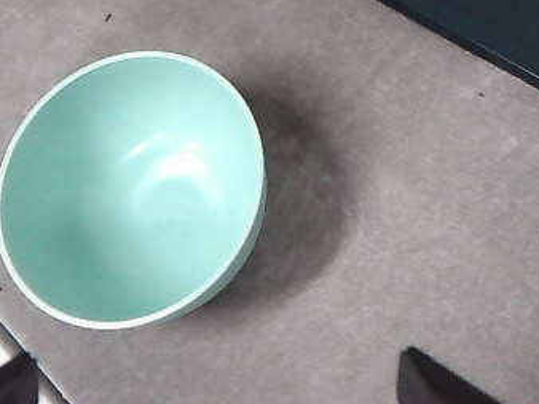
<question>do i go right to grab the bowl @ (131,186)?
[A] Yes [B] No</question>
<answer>B</answer>
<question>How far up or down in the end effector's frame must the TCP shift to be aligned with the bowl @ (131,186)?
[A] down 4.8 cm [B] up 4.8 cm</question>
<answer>A</answer>
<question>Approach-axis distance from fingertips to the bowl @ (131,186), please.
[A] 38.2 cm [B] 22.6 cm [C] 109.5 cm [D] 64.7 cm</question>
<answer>B</answer>
